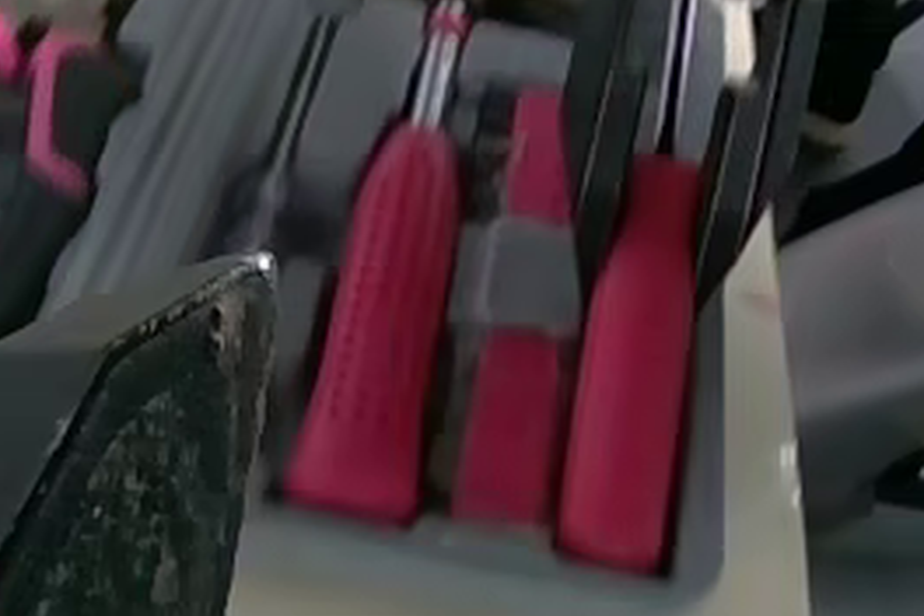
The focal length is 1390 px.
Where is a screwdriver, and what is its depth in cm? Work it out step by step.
Location: (631, 390)
Edges: (605, 267), (695, 279)
Size in pixels = sqrt((695 - 605)^2 + (279 - 267)^2) = 91 px
Actual size: about 1.8 cm
Distance = focal length * actual size / size in pixels = 1390 * 1.8 / 91 = 27.5 cm
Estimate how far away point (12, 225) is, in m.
0.251
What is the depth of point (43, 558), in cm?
6.4
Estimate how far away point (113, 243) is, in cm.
25.5
